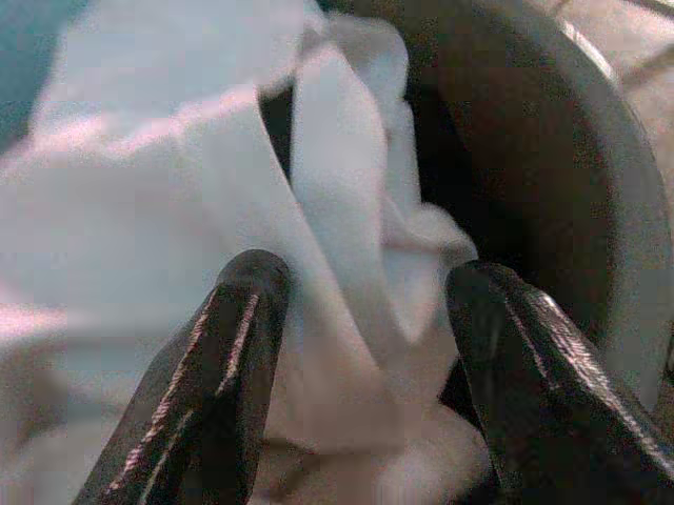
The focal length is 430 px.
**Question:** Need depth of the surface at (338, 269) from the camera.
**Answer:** ~100mm

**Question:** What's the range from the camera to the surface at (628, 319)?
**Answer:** ~118mm

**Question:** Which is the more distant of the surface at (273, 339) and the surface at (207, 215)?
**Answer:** The surface at (207, 215)

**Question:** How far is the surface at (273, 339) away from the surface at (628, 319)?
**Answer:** ~100mm

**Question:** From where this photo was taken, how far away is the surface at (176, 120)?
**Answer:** ~105mm

